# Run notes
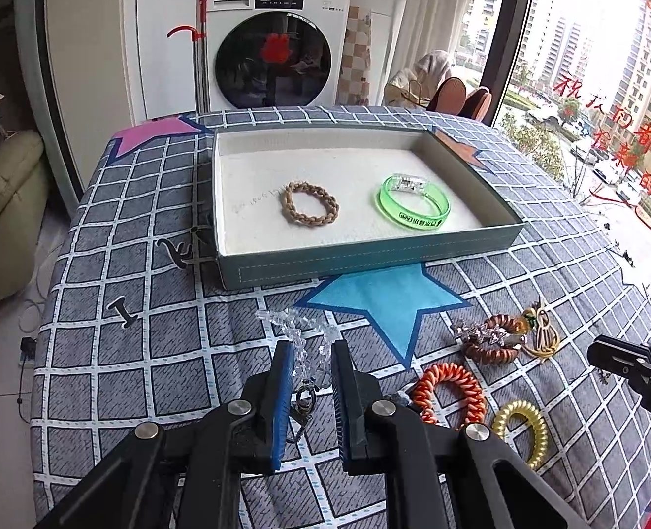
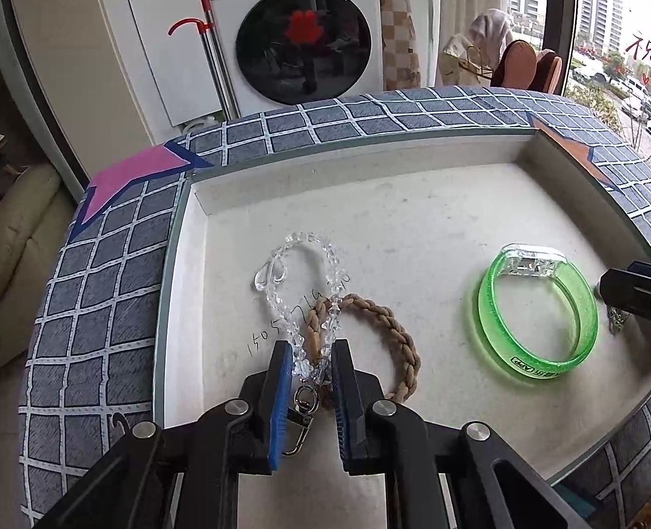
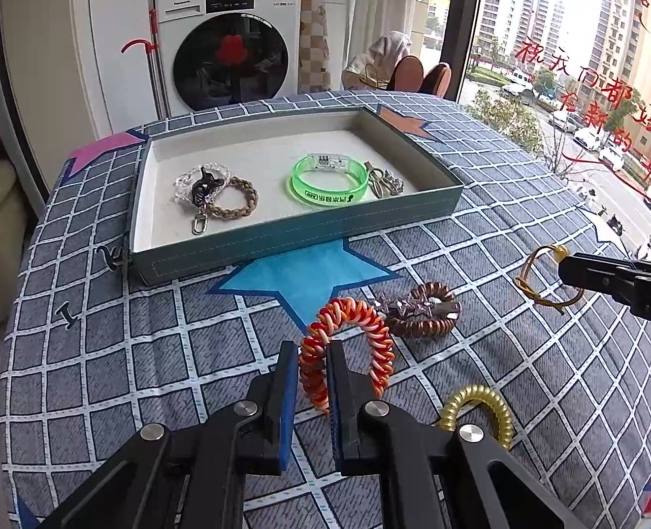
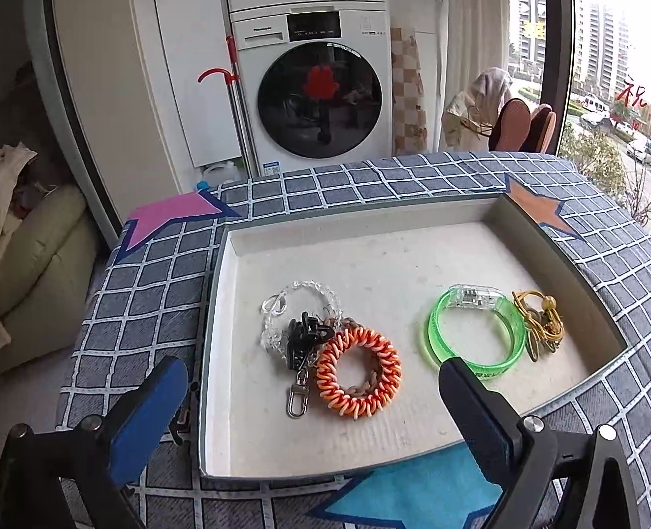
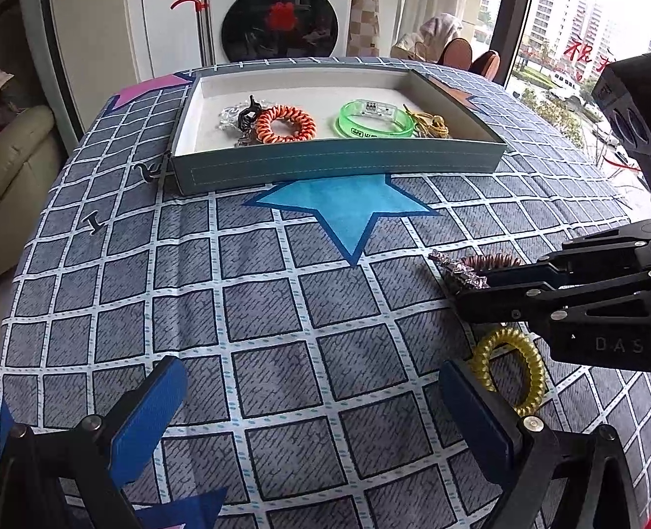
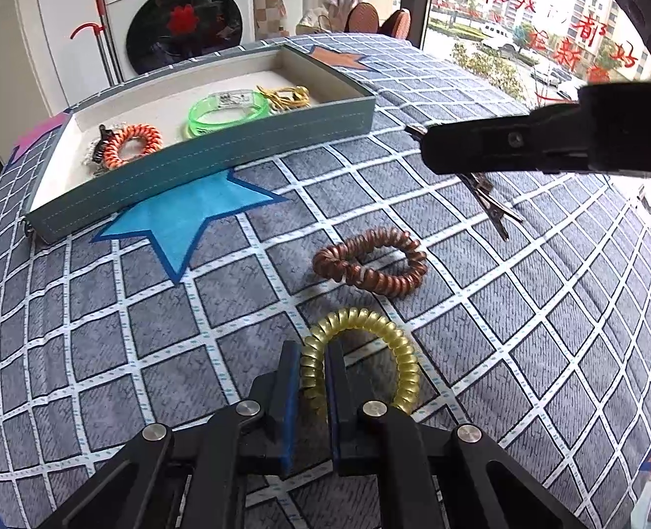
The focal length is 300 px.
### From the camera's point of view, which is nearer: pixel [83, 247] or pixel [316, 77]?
It looks like pixel [83, 247] is nearer.

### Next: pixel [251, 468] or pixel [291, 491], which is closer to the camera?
Pixel [251, 468] is in front.

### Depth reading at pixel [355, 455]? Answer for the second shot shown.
It's roughly 6 cm from the lens.

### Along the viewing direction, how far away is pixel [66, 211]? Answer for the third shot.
About 26 cm from the camera.

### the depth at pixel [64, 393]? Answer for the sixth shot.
About 11 cm from the camera.

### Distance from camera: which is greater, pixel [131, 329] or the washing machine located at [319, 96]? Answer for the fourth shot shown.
The washing machine located at [319, 96] is the farther one.

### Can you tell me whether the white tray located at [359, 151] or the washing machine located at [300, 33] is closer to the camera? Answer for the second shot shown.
That's the white tray.

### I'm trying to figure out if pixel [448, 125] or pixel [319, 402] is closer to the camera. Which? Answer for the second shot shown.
It looks like pixel [319, 402] is nearer.

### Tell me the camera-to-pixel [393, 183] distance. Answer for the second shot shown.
Depth: 21 cm.

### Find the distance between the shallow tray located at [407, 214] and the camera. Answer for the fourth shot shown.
Roughly 29 cm from the viewpoint.

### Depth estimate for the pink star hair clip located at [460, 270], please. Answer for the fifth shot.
17 cm.

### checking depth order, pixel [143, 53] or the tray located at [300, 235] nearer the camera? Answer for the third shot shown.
Should be the tray located at [300, 235].

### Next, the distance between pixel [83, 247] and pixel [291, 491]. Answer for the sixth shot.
Roughly 20 cm.

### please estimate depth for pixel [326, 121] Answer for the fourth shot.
113 cm, roughly.

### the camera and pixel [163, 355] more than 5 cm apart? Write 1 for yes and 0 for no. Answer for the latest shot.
1

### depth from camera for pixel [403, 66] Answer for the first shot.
Its depth is about 110 cm.

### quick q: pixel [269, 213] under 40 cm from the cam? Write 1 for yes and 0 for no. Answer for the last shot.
1

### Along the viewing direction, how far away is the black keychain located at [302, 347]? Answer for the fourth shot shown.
Around 19 cm.

